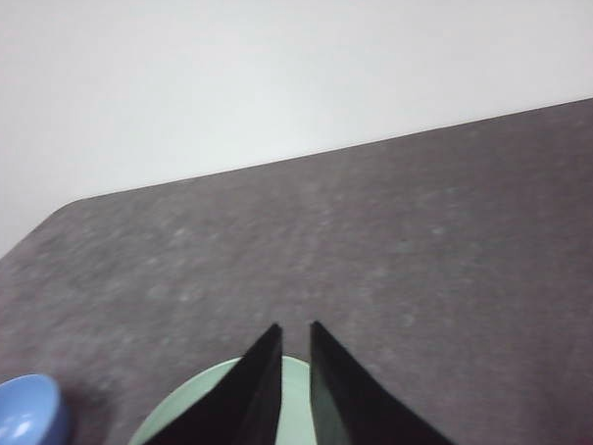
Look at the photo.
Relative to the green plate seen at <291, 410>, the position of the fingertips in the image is higher.
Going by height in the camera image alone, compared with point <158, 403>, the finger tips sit higher.
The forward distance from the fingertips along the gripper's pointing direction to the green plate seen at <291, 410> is 0.194 metres.
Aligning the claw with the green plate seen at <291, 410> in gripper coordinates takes 0.003 metres left and 0.208 metres down.
